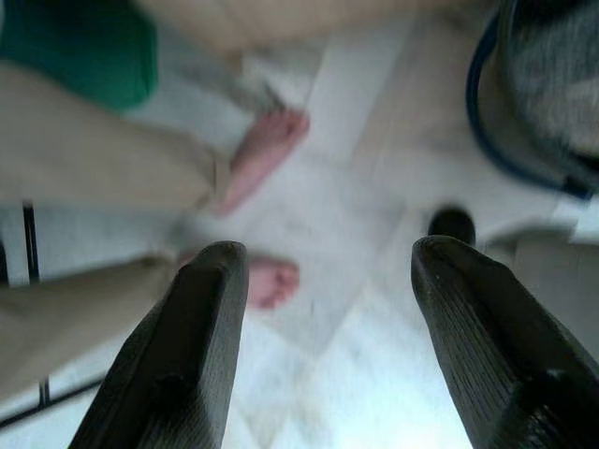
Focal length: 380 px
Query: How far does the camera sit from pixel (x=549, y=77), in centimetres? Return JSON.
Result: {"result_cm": 36.2}
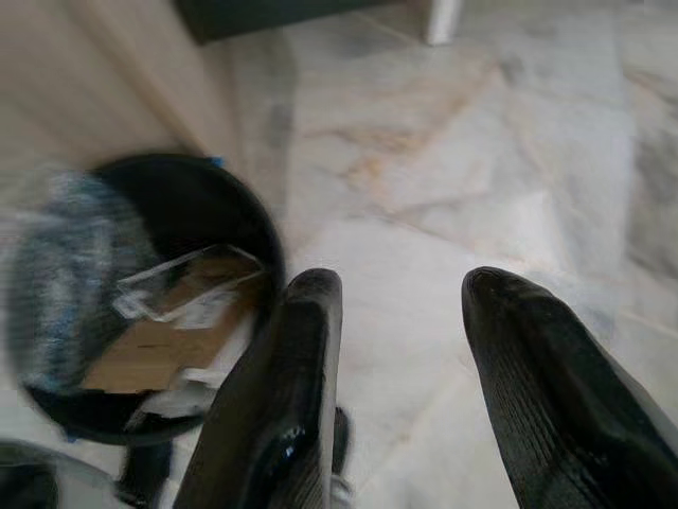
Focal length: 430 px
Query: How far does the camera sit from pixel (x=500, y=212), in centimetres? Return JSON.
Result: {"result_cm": 71.3}
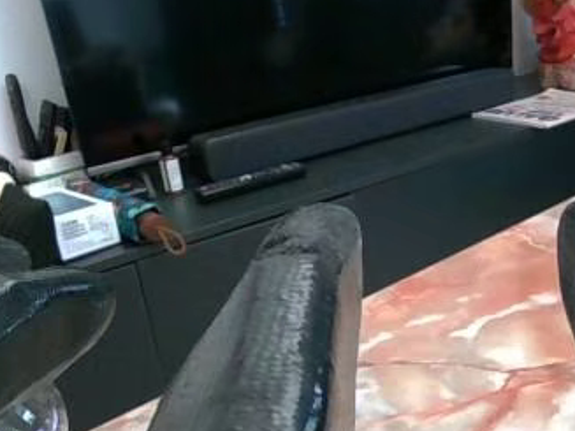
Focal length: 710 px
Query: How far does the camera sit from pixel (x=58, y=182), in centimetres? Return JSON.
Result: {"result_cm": 120.6}
